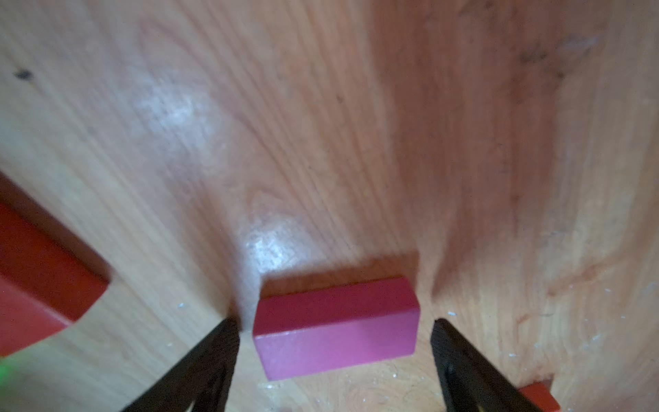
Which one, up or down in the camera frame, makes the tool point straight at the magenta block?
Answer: Up
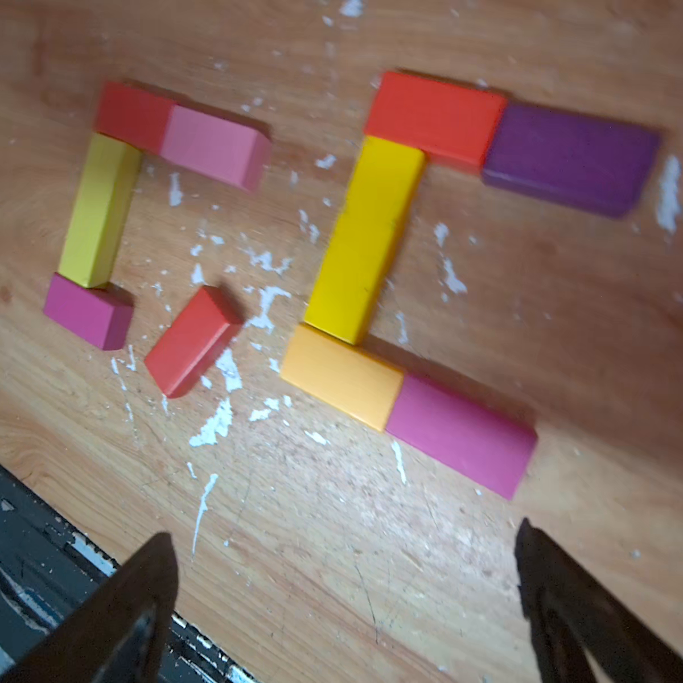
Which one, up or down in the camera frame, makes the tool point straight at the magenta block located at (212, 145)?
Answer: Up
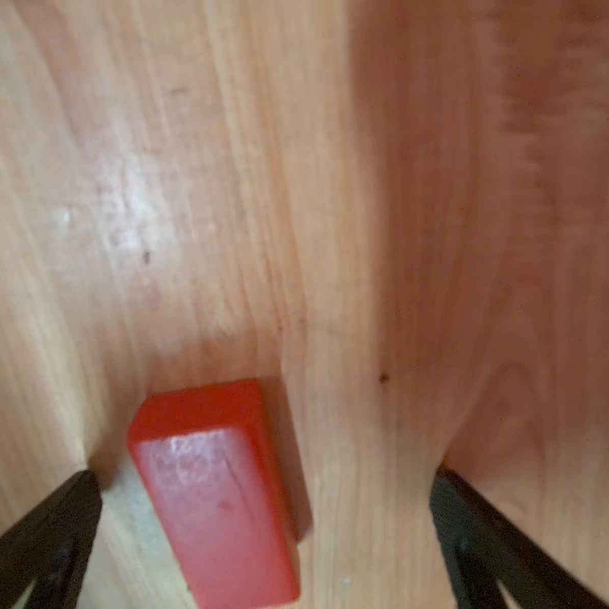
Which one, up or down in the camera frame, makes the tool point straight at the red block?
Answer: Up
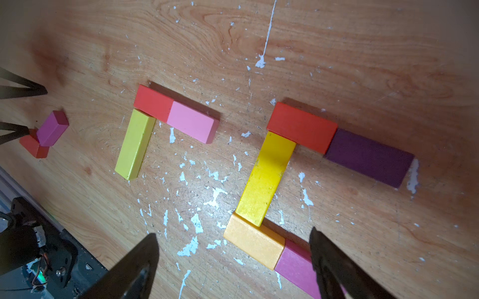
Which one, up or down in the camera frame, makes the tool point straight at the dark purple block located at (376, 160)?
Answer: Up
